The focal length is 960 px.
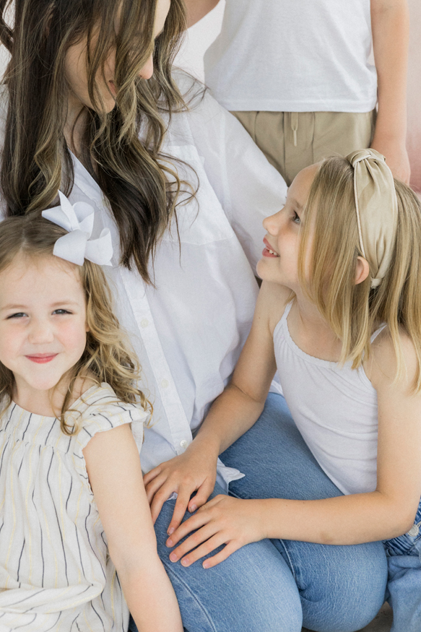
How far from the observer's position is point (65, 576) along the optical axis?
1466 millimetres

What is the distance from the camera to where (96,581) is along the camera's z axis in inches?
58.4

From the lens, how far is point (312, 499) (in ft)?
5.21

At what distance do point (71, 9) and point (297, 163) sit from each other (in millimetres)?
698

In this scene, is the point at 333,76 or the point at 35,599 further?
the point at 333,76

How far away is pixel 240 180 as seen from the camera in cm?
172

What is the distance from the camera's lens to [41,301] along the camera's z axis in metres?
1.44

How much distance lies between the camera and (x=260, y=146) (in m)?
1.99

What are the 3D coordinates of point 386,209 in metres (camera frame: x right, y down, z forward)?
(0.27, -0.16, 1.46)

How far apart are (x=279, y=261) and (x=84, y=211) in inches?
12.5

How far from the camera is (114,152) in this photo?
5.09ft

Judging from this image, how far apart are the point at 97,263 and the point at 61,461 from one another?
1.00 ft

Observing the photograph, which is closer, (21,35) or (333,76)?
(21,35)

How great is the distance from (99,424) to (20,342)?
17cm

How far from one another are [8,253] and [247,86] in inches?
30.1

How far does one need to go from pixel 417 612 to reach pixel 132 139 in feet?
2.82

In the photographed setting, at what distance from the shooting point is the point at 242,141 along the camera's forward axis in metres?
1.73

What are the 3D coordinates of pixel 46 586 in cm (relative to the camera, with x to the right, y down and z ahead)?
(-25, 40, 146)

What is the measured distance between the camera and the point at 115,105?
4.93 feet

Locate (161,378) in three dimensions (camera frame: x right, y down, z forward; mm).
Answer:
(-81, 103, 1586)
